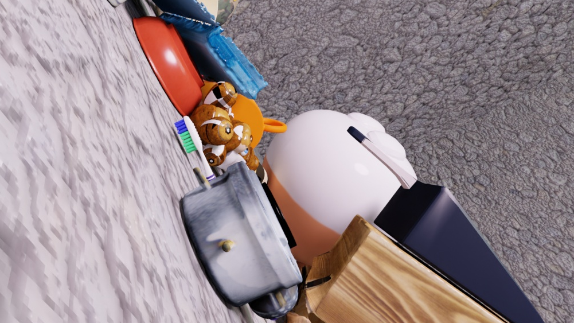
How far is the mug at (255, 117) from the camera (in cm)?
67.1
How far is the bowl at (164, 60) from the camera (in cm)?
57.4
